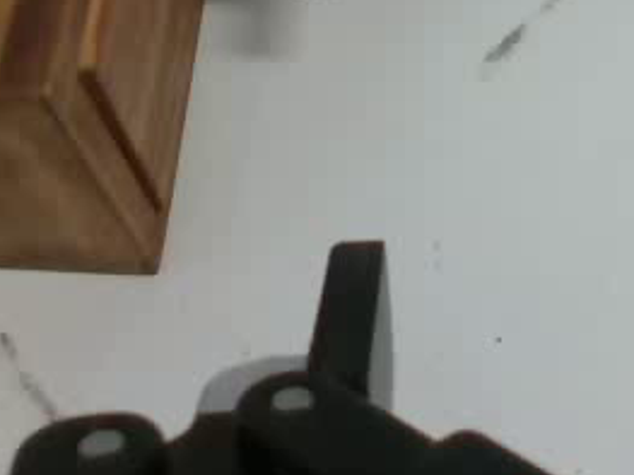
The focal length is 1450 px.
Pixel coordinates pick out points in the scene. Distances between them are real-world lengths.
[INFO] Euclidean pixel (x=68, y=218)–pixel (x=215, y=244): 5.8 cm
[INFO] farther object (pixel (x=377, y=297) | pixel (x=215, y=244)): pixel (x=215, y=244)
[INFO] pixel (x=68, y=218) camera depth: 45.3 cm
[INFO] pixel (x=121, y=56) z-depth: 41.9 cm
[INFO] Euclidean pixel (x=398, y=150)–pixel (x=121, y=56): 11.9 cm
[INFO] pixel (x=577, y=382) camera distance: 46.5 cm
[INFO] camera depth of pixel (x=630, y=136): 49.5 cm
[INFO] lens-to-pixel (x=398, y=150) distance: 50.1 cm
